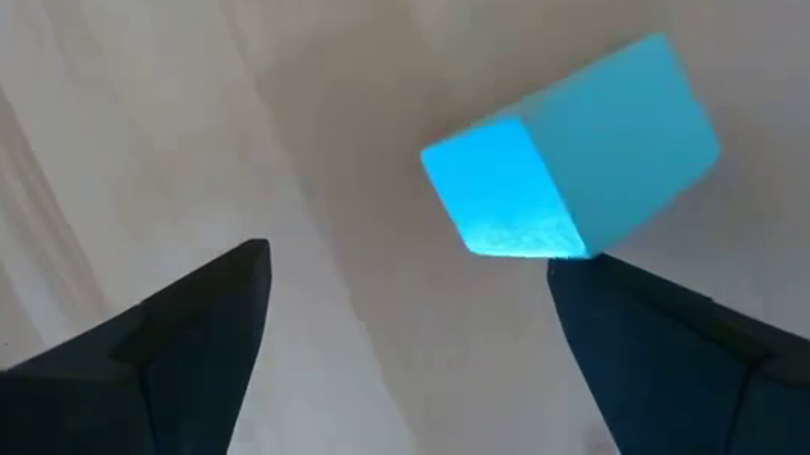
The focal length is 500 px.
**Question:** Point the gripper at the teal block: going by the camera picture, up or down?
**Answer:** up

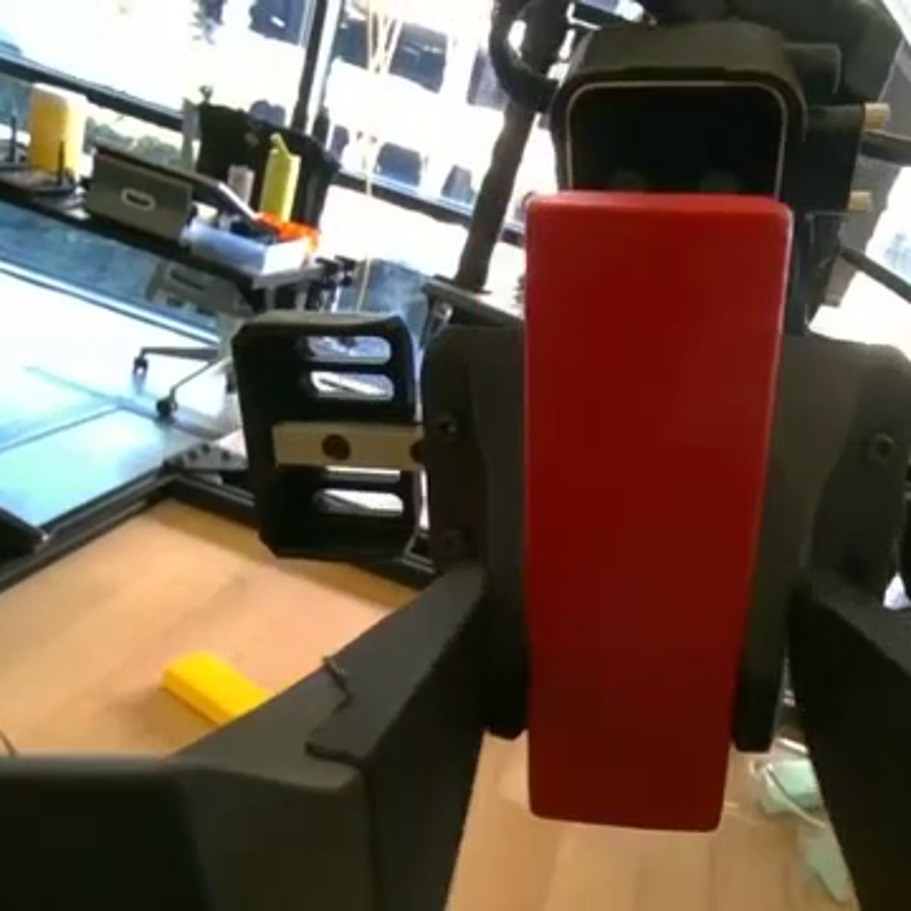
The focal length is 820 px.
**Question:** Point the gripper at the red bar block seen at (654, 266): going by the camera picture, up or down?
**Answer:** up

